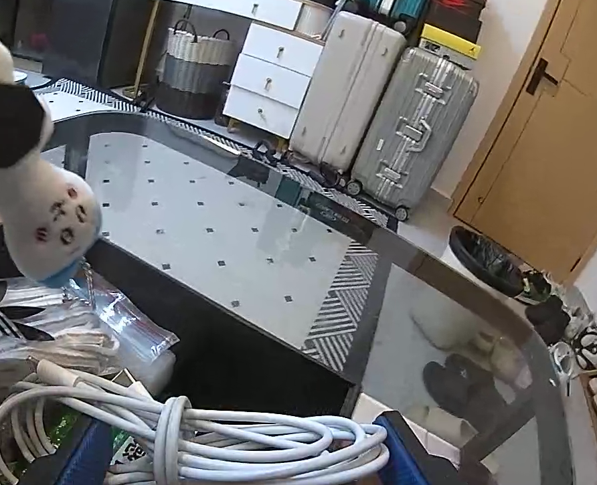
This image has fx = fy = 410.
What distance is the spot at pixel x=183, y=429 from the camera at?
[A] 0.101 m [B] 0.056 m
[A] 0.101 m
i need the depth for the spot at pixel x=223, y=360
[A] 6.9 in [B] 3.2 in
[A] 6.9 in
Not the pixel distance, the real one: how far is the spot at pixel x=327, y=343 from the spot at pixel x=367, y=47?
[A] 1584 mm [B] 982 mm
[A] 1584 mm
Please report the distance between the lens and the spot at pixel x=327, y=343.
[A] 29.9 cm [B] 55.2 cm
[A] 29.9 cm
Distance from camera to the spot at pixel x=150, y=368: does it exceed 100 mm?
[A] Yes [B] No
[A] Yes
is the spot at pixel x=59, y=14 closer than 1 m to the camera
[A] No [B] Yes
[A] No
